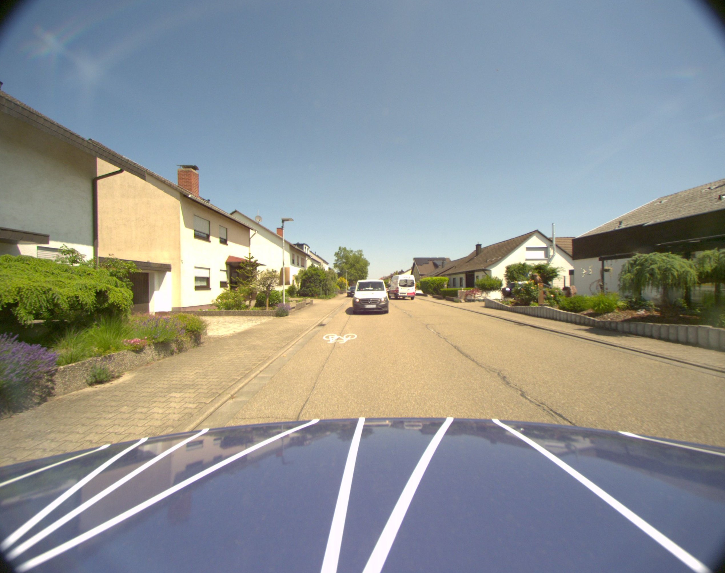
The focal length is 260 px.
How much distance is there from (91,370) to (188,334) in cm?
211

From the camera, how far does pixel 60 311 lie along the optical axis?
162 inches

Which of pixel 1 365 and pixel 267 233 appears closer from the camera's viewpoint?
pixel 1 365

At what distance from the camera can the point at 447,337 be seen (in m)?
7.87

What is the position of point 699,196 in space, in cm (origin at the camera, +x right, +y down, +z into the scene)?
(1669, -447, 1291)

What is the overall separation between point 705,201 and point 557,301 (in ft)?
23.3

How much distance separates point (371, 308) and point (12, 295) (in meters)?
11.6

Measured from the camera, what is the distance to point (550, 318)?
36.5ft

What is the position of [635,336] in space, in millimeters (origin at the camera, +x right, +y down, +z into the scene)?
(7957, 1458, 7587)

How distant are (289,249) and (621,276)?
2899cm

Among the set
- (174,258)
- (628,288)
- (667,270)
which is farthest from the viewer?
(174,258)

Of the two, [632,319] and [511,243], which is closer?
[632,319]

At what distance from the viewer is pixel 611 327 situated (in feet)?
27.4

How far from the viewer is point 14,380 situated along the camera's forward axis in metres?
2.89

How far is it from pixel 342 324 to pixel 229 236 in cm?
1142

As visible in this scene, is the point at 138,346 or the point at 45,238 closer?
the point at 138,346

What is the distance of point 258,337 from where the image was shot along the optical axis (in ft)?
26.9

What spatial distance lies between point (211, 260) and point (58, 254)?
24.0 feet

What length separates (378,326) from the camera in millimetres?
10460

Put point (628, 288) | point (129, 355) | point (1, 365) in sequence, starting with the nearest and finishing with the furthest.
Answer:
1. point (1, 365)
2. point (129, 355)
3. point (628, 288)

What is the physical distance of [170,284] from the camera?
12.8 metres

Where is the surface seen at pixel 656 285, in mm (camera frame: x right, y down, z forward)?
(7836, -26, 6946)

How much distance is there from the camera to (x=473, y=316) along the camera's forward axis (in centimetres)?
1382
